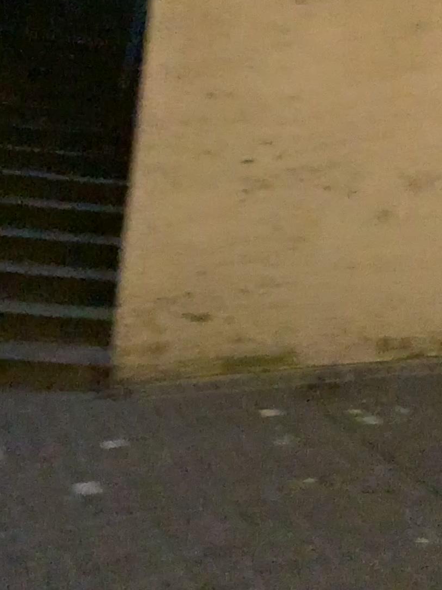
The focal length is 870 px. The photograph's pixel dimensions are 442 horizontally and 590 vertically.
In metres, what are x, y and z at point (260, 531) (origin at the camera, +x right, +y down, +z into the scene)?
(0.14, 0.82, 3.14)

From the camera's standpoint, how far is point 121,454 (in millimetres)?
3697

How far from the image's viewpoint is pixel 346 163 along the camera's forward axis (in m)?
4.77

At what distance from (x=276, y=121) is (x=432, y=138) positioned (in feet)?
2.99

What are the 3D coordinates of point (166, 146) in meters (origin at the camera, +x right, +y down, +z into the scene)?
(-0.28, -0.77, 4.47)

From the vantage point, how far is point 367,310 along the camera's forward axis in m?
4.91

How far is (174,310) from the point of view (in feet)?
15.1

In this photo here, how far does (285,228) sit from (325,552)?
2.09 metres

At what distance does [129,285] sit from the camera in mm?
4531

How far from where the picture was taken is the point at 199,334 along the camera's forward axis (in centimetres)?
465

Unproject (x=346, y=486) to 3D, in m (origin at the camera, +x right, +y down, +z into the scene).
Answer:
(0.49, 0.75, 3.53)

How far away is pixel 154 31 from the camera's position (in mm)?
4384

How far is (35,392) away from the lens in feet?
14.4

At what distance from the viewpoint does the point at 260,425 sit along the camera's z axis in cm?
414
